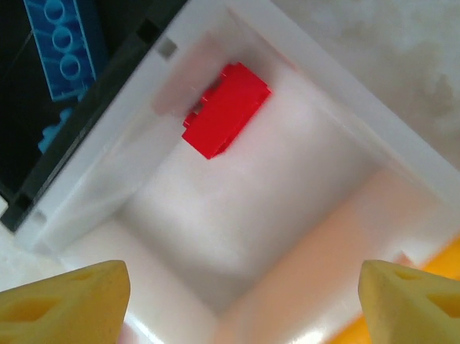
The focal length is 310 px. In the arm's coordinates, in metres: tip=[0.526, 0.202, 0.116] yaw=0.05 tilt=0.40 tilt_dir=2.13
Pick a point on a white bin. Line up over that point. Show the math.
White bin: at (250, 227)
Where the gripper would land: (275, 199)
Error right in the picture ≈ -0.016 m
Error up in the picture ≈ -0.019 m
Picture right, in the arm's axes = (cos(yaw), sin(yaw)) = (cos(0.05), sin(0.05)) = (0.999, 0.050)
Picture up, in the arm's axes = (-sin(yaw), cos(yaw)) = (-0.050, 0.999)
Move = error right × picture right + error up × picture up = -0.016 × (0.999, 0.050) + (-0.019) × (-0.050, 0.999) = (-0.015, -0.020) m
New position = tip + move = (0.526, 0.202) + (-0.015, -0.020) = (0.511, 0.182) m
Length of the move = √((-0.015)² + (-0.020)²) = 0.025 m
Lined up before the move (within 0.02 m)? 0.025 ≥ 0.02, so no
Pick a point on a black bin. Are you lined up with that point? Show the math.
Black bin: at (86, 120)
Where the gripper would land: (275, 199)
Error right in the picture ≈ -0.067 m
Error up in the picture ≈ 0.047 m
Picture right, in the arm's axes = (cos(yaw), sin(yaw)) = (cos(0.05), sin(0.05)) = (0.999, 0.050)
Picture up, in the arm's axes = (-sin(yaw), cos(yaw)) = (-0.050, 0.999)
Move = error right × picture right + error up × picture up = -0.067 × (0.999, 0.050) + 0.047 × (-0.050, 0.999) = (-0.069, 0.044) m
New position = tip + move = (0.526, 0.202) + (-0.069, 0.044) = (0.457, 0.246) m
Length of the move = √((-0.069)² + 0.044²) = 0.082 m
Lined up (within 0.02 m)? 0.082 ≥ 0.02, so no
